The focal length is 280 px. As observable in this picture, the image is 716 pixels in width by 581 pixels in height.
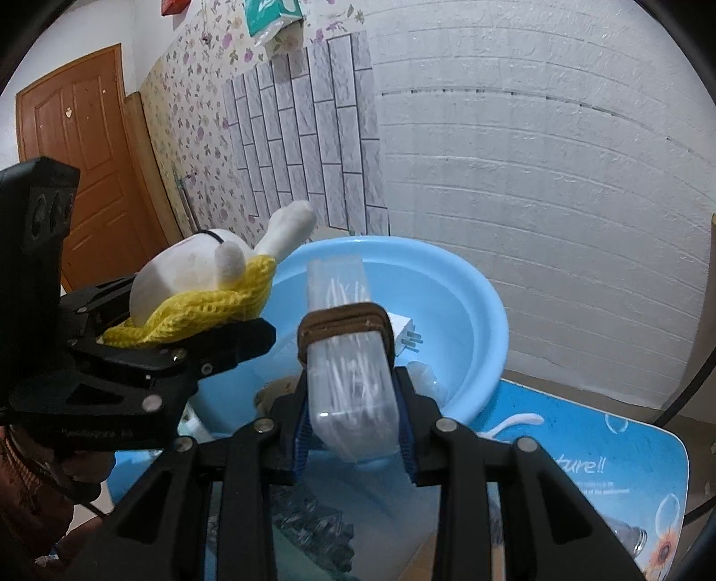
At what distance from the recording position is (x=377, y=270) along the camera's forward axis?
0.30m

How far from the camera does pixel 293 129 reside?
69.5cm

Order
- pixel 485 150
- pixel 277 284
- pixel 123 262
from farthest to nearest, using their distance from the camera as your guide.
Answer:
pixel 123 262 → pixel 485 150 → pixel 277 284

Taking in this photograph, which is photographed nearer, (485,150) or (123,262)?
(485,150)

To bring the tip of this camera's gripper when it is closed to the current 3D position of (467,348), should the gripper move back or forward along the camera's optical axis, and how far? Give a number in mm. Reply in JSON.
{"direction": "forward", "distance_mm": 67}

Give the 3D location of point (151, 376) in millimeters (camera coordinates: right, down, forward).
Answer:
(-70, 26, 73)

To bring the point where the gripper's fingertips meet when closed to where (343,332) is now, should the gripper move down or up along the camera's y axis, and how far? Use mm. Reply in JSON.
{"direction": "up", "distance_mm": 25}

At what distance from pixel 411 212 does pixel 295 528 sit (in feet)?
2.24

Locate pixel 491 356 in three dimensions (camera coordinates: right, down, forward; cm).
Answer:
(7.9, 3.2, 14.4)

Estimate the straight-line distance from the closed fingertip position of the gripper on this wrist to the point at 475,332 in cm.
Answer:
11.0

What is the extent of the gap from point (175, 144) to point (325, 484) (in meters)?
1.64

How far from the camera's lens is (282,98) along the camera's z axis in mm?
640

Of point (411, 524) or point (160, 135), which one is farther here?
point (160, 135)

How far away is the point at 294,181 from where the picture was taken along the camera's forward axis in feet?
2.71

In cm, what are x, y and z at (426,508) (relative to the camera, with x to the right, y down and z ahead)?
(5.1, 14.9, 15.1)

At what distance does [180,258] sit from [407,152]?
0.61m

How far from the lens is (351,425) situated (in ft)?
0.28

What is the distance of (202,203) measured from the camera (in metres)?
1.23

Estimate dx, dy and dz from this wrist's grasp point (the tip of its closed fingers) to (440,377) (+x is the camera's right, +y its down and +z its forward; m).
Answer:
(0.075, 0.033, 0.104)

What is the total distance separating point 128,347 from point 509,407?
0.900 feet

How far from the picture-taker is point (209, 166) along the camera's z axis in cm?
102.2

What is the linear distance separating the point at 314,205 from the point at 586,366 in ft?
3.22

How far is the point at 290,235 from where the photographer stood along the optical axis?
0.14 metres

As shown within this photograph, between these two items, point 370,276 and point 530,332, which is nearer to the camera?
point 370,276

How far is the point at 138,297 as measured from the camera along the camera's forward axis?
98 millimetres

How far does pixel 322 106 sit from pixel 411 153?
0.28m

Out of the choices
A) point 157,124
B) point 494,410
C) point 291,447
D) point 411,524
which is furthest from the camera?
point 157,124
